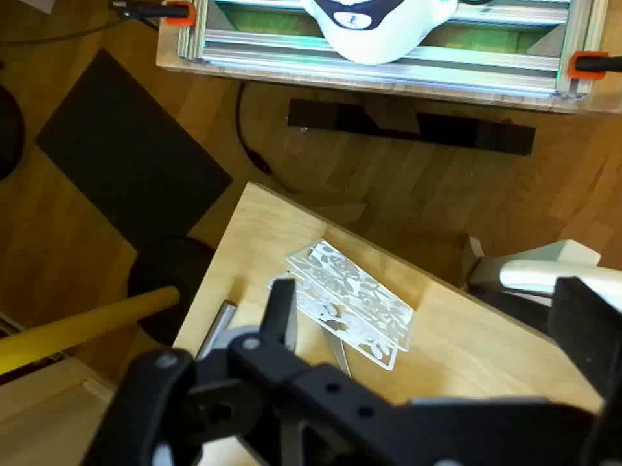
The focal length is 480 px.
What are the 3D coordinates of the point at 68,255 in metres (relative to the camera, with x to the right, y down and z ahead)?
(-0.842, 0.078, 1.708)

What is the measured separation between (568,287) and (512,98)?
490 millimetres

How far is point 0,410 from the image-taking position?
1.405 meters

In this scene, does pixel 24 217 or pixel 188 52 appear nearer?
pixel 188 52

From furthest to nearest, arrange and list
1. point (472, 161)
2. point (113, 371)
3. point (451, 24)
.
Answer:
point (113, 371) > point (472, 161) > point (451, 24)

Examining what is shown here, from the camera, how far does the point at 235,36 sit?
24.85 inches

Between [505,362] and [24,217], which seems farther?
[24,217]

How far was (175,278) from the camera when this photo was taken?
5.070 feet

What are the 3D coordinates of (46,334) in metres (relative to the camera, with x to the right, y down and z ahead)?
(-0.574, 0.222, 1.071)

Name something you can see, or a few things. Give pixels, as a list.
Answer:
- holder [350,300]

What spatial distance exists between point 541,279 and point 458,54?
28.3 cm

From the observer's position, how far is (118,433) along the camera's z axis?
88 millimetres

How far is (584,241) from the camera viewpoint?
124.0cm

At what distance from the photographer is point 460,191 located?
1316 millimetres

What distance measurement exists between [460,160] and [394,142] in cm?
19.5

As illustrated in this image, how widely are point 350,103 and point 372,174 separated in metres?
0.229

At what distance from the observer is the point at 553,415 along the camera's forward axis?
9.0 cm

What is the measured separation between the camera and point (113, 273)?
65.24 inches
